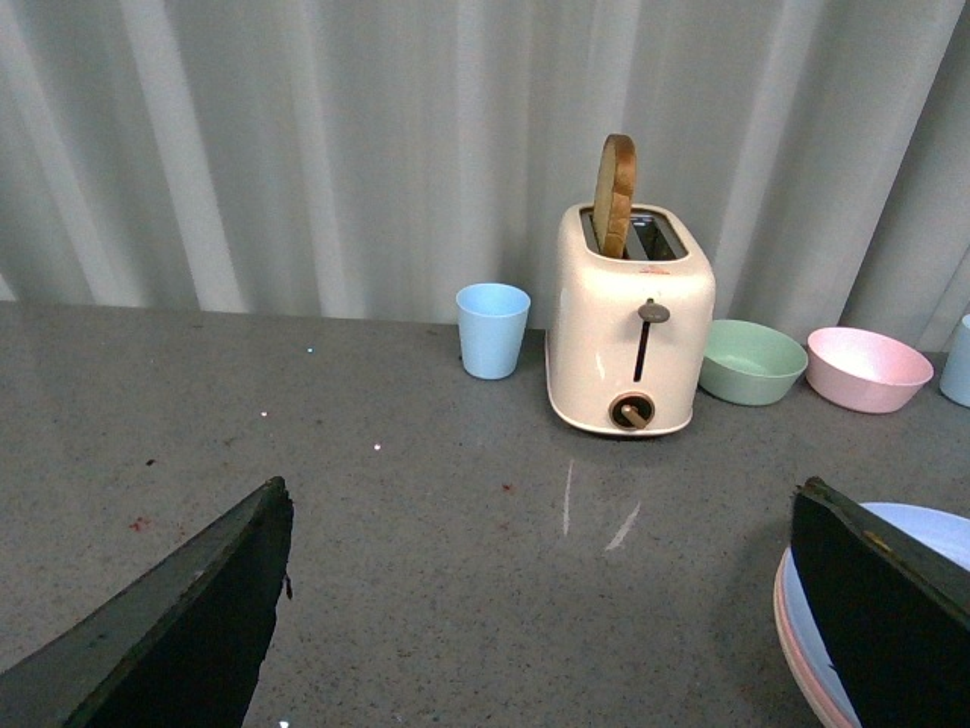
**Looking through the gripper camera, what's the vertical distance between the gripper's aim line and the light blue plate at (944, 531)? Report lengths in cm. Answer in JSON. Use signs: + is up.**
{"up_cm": -23.0}

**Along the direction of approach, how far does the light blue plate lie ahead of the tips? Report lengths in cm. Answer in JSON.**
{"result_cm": 22.4}

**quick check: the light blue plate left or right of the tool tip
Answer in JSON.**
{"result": "right"}

